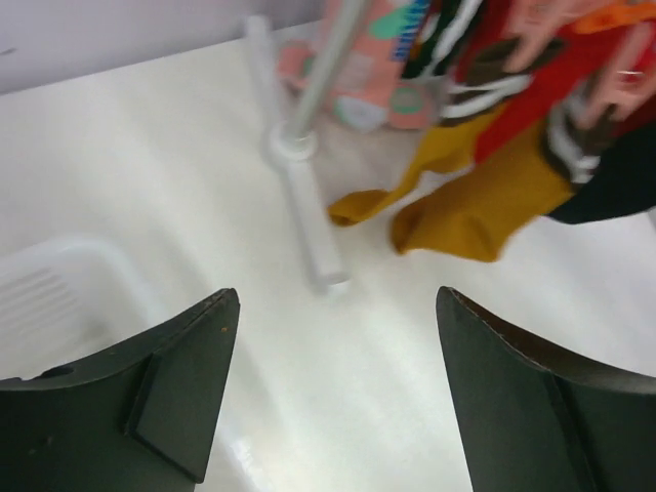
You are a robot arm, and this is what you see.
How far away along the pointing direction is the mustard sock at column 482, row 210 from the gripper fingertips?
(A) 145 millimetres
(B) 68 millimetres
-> (A)
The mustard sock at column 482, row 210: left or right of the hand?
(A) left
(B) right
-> (B)
